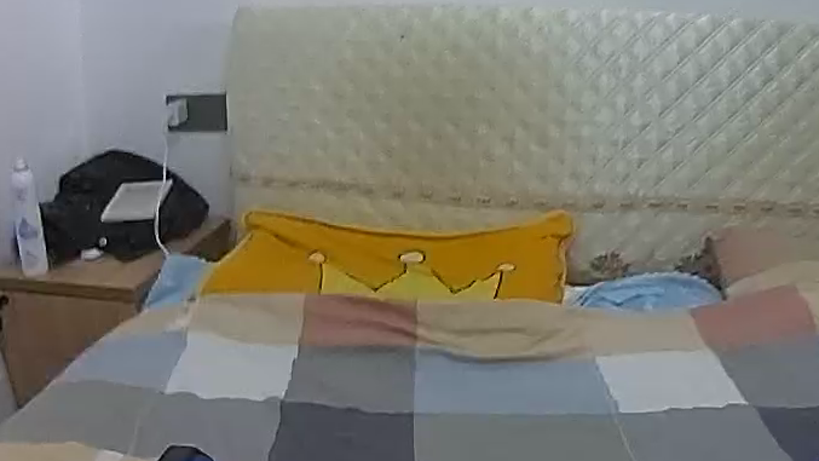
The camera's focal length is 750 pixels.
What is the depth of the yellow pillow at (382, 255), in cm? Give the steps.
Physical span ≈ 61.2 cm
Edge pixels: (225, 255), (566, 256)
Span in pixels = sqrt((566 - 225)^2 + (256 - 255)^2) = 341 px
Depth = focal length * physical span / span in pixels = 750 * 61.2 / 341 = 134.6 cm
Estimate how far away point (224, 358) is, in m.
1.021
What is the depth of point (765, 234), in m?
1.355
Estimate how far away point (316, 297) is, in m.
1.133
